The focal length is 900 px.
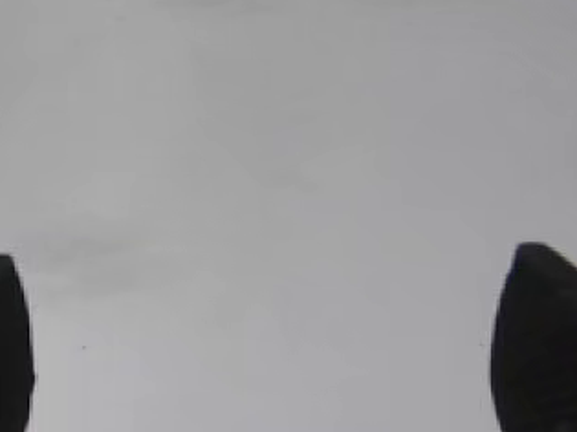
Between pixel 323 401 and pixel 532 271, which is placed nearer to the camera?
pixel 532 271

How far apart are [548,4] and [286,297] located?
0.216 meters

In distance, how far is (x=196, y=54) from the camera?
0.412 m

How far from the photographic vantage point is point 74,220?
36.0 cm

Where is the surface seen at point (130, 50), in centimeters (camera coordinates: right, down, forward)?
(-7.3, -7.7, 41.0)

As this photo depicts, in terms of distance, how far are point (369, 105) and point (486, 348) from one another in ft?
0.400

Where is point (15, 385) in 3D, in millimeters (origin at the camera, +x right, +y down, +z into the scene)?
(-34, 21, 115)

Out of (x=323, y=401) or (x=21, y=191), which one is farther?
(x=21, y=191)

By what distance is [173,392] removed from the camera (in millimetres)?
327

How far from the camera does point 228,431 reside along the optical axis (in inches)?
12.68

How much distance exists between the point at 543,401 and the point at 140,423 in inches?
9.17

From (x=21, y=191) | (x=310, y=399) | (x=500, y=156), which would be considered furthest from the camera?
(x=500, y=156)

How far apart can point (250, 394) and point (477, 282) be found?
0.334 ft

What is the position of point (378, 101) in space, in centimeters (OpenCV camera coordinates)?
(4.1, -5.2, 40.7)

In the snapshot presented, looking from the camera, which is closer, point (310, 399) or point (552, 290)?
point (552, 290)

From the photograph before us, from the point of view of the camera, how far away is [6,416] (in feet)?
0.368

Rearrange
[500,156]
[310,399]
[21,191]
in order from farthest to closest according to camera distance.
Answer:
1. [500,156]
2. [21,191]
3. [310,399]

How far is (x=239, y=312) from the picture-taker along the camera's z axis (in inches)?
13.61

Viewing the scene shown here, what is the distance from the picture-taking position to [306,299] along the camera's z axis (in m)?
0.351

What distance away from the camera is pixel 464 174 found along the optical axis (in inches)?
15.33

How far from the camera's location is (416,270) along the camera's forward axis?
14.29 inches

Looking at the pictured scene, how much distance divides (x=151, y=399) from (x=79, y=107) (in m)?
0.137

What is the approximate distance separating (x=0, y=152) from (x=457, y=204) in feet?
0.632
